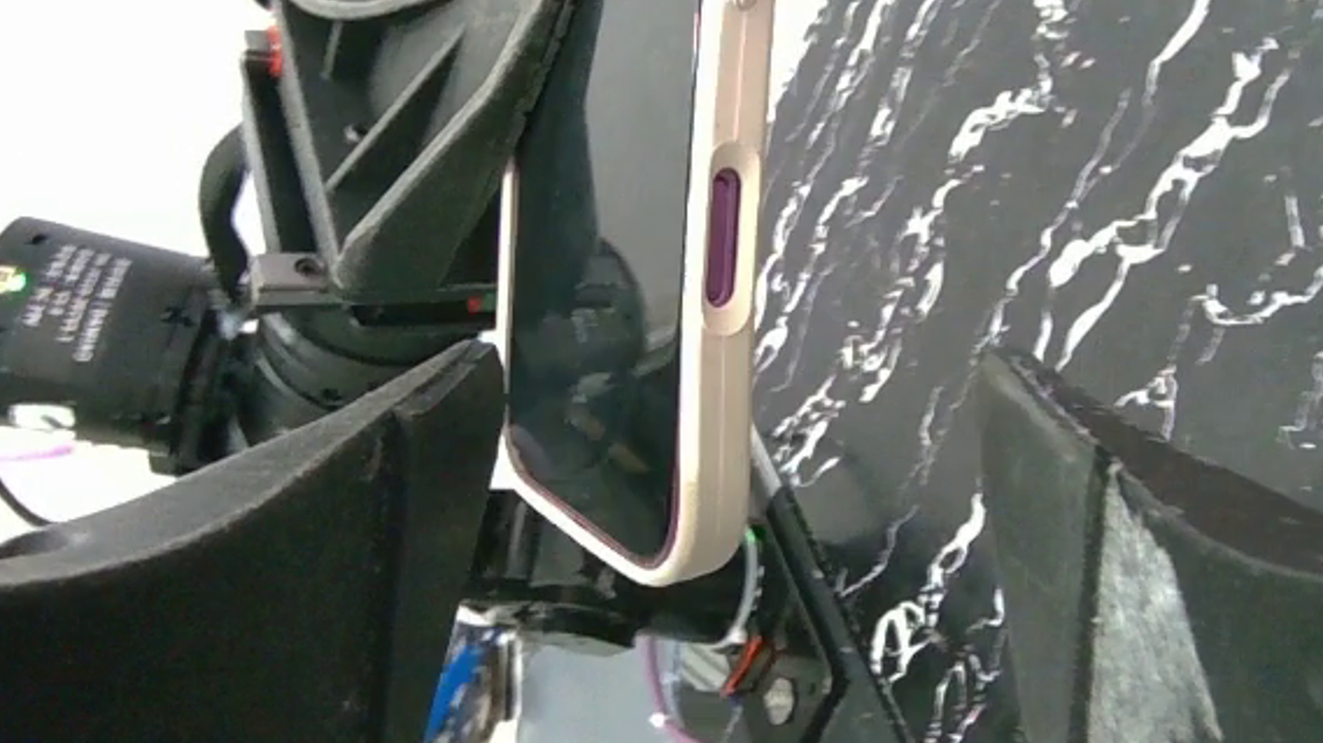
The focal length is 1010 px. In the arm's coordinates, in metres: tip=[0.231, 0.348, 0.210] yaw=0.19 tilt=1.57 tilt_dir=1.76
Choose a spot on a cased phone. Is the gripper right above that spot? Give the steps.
Cased phone: pixel (648, 96)
Spot straight below the gripper: (733, 365)
Gap right in the picture ≈ 0.014 m, after correcting for the viewing angle (in raw pixels, the point is left of the landing spot)
Gap up in the picture ≈ 0.032 m
Picture right, in the arm's axes = (cos(yaw), sin(yaw)) = (cos(0.19), sin(0.19)) = (0.982, 0.189)
Picture up, in the arm's axes = (-sin(yaw), cos(yaw)) = (-0.189, 0.982)
Move = gap right × picture right + gap up × picture up = 0.014 × (0.982, 0.189) + 0.032 × (-0.189, 0.982) = (0.008, 0.034) m
Goal = tip + move = (0.231, 0.348) + (0.008, 0.034) = (0.239, 0.382) m
Length of the move = √(0.008² + 0.034²) = 0.035 m
Lined up (within 0.02 m)? 0.035 ≥ 0.02, so no
